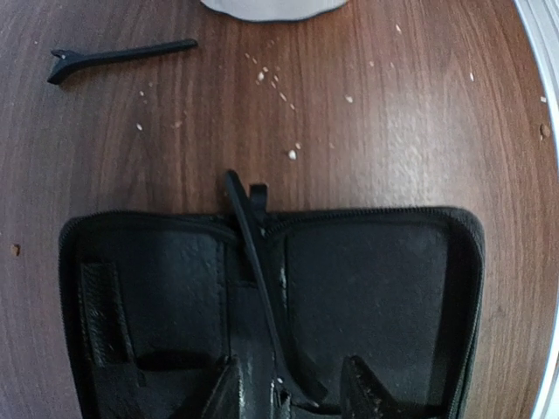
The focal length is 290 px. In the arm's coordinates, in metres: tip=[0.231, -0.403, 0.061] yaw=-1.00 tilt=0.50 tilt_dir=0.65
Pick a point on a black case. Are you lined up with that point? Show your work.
Black case: at (330, 314)
Where the gripper would land: (293, 336)
Gap right in the image ≈ 0.017 m
Gap up in the image ≈ 0.012 m
Image right, in the arm's axes = (cos(yaw), sin(yaw)) = (cos(-1.00), sin(-1.00)) = (0.540, -0.841)
Image up, in the arm's axes = (-sin(yaw), cos(yaw)) = (0.841, 0.540)
Move = gap right × image right + gap up × image up = 0.017 × (0.540, -0.841) + 0.012 × (0.841, 0.540) = (0.019, -0.008) m
New position = tip + move = (0.231, -0.403) + (0.019, -0.008) = (0.250, -0.411) m
Distance to move = √(0.019² + (-0.008)²) = 0.021 m
Lined up (within 0.02 m)? 0.021 ≥ 0.02, so no
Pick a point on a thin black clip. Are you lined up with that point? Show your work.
Thin black clip: at (72, 61)
Where the gripper would land: (293, 336)
Gap right in the image ≈ -0.146 m
Gap up in the image ≈ 0.161 m
Image right, in the arm's axes = (cos(yaw), sin(yaw)) = (cos(-1.00), sin(-1.00)) = (0.540, -0.841)
Image up, in the arm's axes = (-sin(yaw), cos(yaw)) = (0.841, 0.540)
Move = gap right × image right + gap up × image up = -0.146 × (0.540, -0.841) + 0.161 × (0.841, 0.540) = (0.057, 0.210) m
New position = tip + move = (0.231, -0.403) + (0.057, 0.210) = (0.288, -0.193) m
Distance to move = √(0.057² + 0.210²) = 0.218 m
Lined up (within 0.02 m)? 0.218 ≥ 0.02, so no
